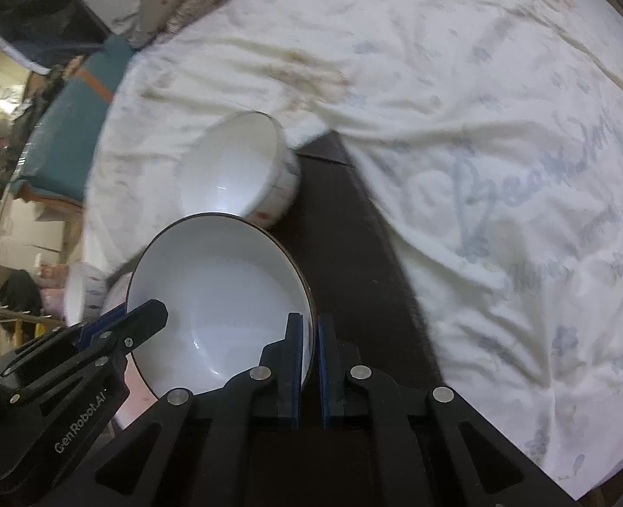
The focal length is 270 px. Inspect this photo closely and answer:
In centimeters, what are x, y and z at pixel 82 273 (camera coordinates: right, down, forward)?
(-33.3, 2.9, 28.1)

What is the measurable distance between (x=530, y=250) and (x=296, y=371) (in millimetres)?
159

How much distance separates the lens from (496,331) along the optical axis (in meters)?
0.14

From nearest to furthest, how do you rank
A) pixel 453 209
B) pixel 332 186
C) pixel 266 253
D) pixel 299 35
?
pixel 266 253 → pixel 453 209 → pixel 332 186 → pixel 299 35

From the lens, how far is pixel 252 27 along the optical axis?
34.7cm

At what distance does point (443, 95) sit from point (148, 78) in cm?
72.8

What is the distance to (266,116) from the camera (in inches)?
7.79

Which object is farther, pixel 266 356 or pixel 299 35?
pixel 299 35

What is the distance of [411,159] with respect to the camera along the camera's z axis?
0.639 ft

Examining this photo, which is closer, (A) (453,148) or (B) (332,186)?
(A) (453,148)

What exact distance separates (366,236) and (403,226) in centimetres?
3.1

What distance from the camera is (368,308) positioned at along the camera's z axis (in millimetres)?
192

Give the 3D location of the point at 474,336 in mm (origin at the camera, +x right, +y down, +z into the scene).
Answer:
(113, 57, 153)

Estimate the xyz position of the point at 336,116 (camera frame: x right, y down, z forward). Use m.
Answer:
(0.024, -0.133, 0.235)

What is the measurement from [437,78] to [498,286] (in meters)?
0.19

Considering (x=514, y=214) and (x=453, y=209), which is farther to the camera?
(x=453, y=209)

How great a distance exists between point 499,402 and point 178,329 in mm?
228

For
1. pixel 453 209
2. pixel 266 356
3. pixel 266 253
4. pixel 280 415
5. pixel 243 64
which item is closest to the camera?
pixel 280 415

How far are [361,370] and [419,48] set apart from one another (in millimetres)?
304

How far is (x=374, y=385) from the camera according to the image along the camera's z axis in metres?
0.07

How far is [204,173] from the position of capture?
0.784ft

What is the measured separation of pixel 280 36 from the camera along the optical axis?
297 millimetres

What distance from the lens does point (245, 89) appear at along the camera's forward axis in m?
0.31
